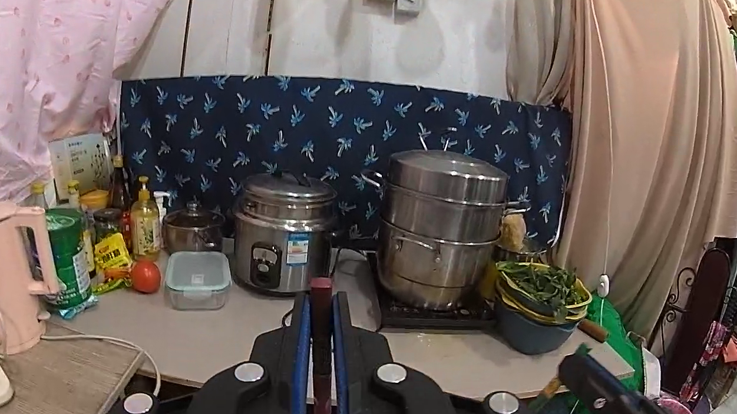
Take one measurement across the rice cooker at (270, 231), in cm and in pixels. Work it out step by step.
Actual size ≈ 22.5 cm
Edges: (235, 225), (329, 243)
Apparent size = sqrt((329 - 235)^2 + (243 - 225)^2) = 96 px
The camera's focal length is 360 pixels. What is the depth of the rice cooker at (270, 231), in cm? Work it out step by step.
Depth = focal length * actual size / apparent size = 360 * 22.5 / 96 = 84.4 cm
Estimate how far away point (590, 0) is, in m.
0.744
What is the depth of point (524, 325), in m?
0.652
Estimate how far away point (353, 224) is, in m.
1.139
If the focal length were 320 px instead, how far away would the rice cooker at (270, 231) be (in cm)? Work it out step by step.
Depth = focal length * actual size / apparent size = 320 * 22.5 / 96 = 75.0 cm
